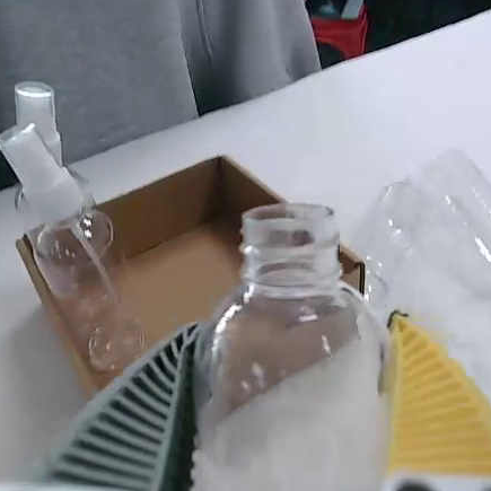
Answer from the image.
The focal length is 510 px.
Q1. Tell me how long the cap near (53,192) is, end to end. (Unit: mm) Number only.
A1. 51

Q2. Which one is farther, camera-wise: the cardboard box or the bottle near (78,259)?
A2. cardboard box

